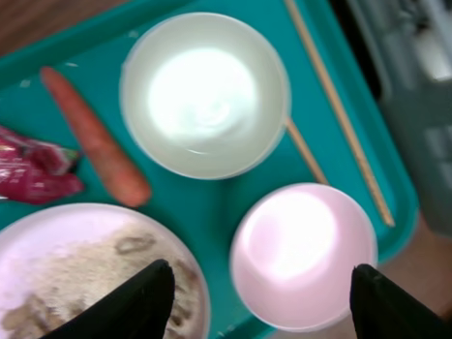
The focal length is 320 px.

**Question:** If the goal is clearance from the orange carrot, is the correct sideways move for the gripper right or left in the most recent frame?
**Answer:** right

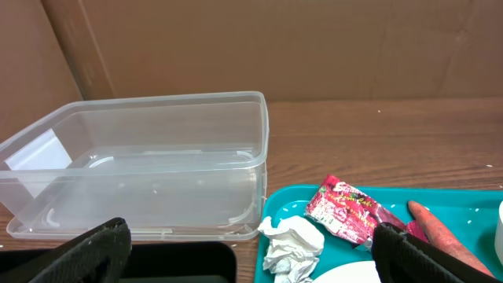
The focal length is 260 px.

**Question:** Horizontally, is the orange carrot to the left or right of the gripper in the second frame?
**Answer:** right

